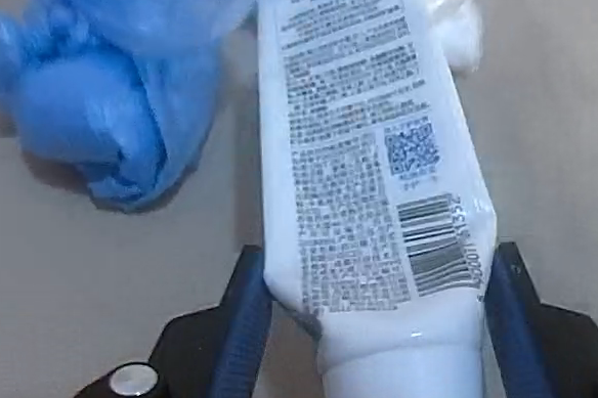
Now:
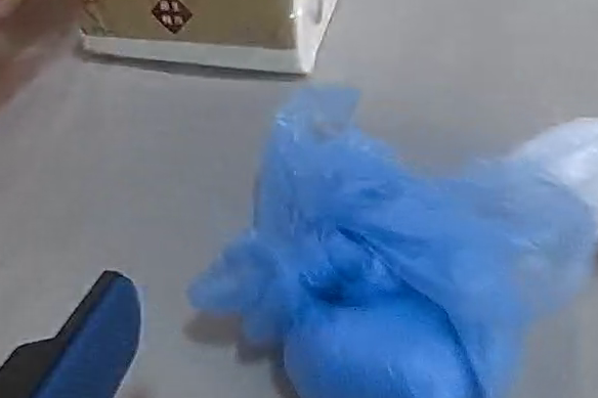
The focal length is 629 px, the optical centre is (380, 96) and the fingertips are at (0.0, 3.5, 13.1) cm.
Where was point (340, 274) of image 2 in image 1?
[54, 35]
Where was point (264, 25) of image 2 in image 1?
out of view
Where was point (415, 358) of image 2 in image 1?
[97, 95]
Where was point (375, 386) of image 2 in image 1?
[61, 120]
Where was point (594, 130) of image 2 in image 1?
out of view
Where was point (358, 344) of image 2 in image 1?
[52, 86]
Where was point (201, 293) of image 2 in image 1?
out of view
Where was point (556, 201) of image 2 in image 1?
out of view
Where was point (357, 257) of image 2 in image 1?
[67, 18]
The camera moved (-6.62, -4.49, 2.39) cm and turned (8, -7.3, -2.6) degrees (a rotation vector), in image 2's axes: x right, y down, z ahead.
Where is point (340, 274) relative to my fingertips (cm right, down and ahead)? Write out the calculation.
In image 1: (54, 35)
Lens distortion: too large to triangulate
Depth ≈ 16.1 cm
Right of the camera = (x − centre x) × depth ÷ focal length = (340 − 380) × 16.1 ÷ 629 = -1.0 cm
Down from the camera = (y − centre y) × depth ÷ focal length = (274 − 96) × 16.1 ÷ 629 = 4.6 cm
Offset = (right, down, depth) − fingertips = (-1.0, 4.6, 16.1) − (0.0, 3.5, 13.1) = (-1.0, 1.1, 3.0) cm
Between the fingers? no
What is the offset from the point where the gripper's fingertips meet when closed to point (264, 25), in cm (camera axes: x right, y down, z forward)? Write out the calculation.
In image 1: out of view, so can't triangulate
Depth ≈ 26.4 cm
Right of the camera = (x − centre x) × depth ÷ focal length = (264 − 380) × 26.4 ÷ 629 = -4.9 cm
Down from the camera = (y − centre y) × depth ÷ focal length = (25 − 96) × 26.4 ÷ 629 = -3.0 cm
Offset = (right, down, depth) − fingertips = (-4.9, -3.0, 26.4) − (0.0, 3.5, 13.1) = (-4.9, -6.5, 13.3) cm
Between the fingers? no
